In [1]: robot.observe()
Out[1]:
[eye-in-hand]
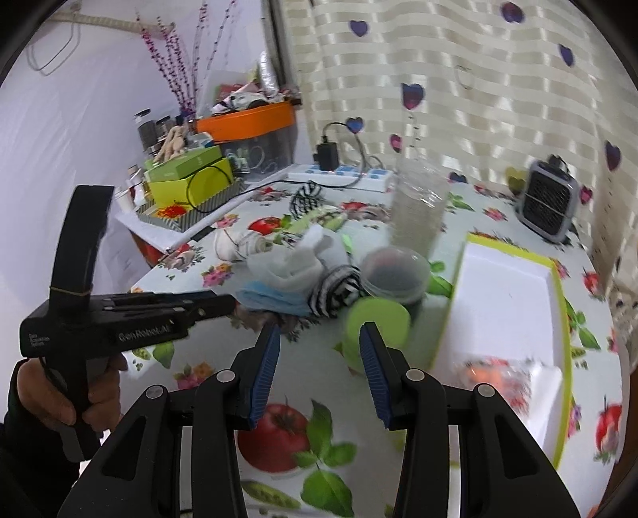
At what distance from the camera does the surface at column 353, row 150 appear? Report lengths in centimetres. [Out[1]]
60 centimeters
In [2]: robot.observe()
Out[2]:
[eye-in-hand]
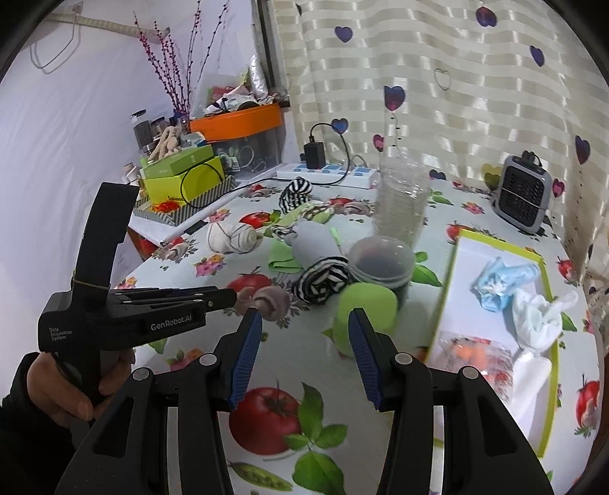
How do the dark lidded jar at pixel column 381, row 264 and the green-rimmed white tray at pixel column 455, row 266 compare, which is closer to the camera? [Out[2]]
The dark lidded jar
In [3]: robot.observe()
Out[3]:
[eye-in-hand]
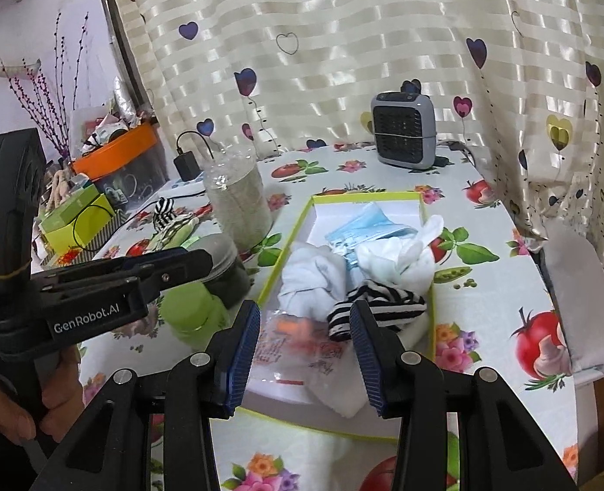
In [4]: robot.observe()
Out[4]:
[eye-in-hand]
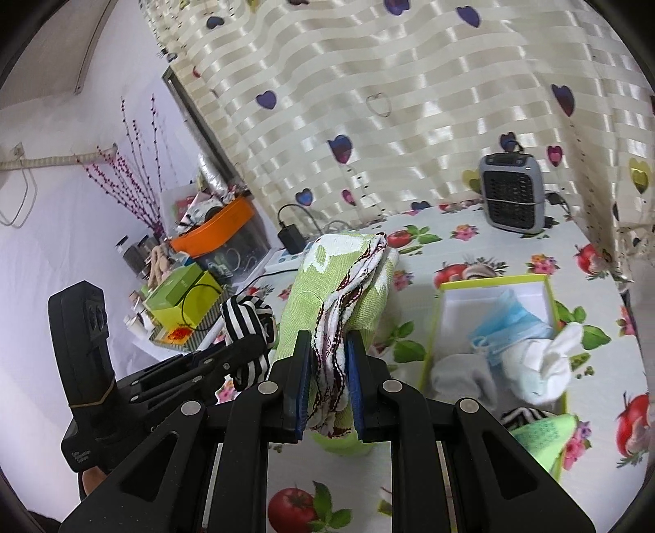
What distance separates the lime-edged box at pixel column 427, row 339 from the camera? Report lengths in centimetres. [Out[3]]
18 centimeters
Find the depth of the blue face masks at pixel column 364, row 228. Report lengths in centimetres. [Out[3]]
26 centimeters
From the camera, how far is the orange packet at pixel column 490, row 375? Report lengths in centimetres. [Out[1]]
16 centimeters
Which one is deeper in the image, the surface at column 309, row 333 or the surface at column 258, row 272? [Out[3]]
The surface at column 258, row 272
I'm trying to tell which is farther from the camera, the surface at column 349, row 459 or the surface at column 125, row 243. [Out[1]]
The surface at column 125, row 243
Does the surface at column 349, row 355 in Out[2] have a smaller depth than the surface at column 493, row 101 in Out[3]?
Yep
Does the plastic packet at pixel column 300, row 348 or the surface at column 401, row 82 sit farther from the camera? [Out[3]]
The surface at column 401, row 82
